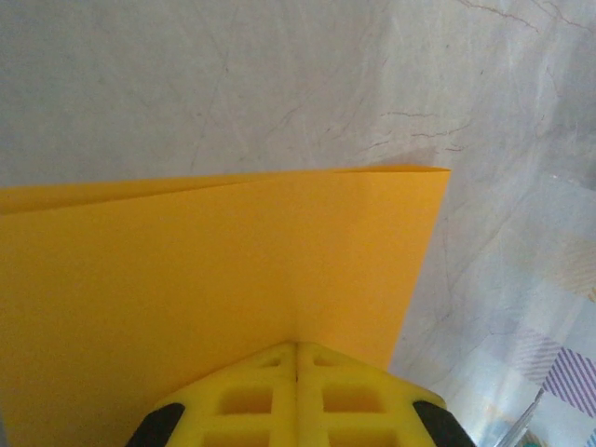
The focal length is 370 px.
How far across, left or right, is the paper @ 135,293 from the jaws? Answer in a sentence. In the left-right direction, the paper @ 135,293 is displaced from the claw by 26 millimetres to the left.
